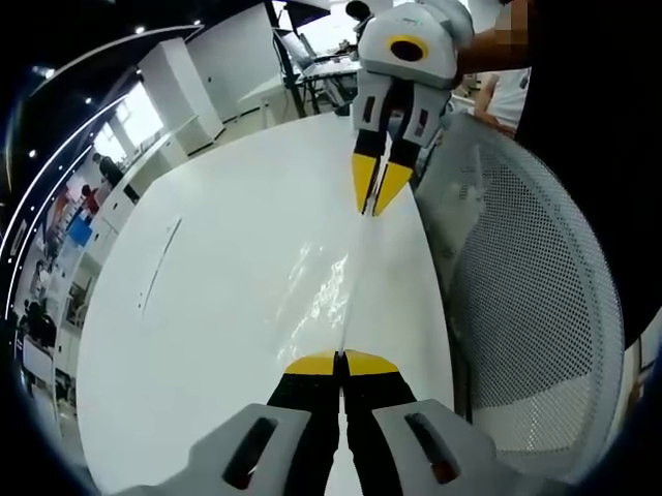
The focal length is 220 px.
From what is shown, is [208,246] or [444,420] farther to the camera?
[208,246]

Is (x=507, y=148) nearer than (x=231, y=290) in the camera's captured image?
Yes

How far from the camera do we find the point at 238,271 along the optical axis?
0.345 meters

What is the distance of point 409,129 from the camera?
0.531 feet

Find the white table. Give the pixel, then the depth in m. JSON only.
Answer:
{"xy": [206, 280], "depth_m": 0.349}

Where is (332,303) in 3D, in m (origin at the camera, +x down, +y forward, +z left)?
(0.070, 0.278, 0.007)

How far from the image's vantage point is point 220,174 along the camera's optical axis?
1.943 feet

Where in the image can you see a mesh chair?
(533,300)

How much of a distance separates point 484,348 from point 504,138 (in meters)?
0.241

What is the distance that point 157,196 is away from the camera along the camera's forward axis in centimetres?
69.9

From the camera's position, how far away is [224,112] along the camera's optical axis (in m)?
3.675

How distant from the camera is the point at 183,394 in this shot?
0.226 meters

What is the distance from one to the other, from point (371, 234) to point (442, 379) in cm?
22.7

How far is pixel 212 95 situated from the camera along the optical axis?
3284 mm

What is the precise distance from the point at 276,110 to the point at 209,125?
1966 millimetres

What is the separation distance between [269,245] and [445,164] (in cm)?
31.2

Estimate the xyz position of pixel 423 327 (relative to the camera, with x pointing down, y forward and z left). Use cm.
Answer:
(9.2, 23.4, -10.1)

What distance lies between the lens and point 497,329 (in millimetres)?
180

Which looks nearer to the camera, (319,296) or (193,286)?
(319,296)

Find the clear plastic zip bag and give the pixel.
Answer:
[329,289]
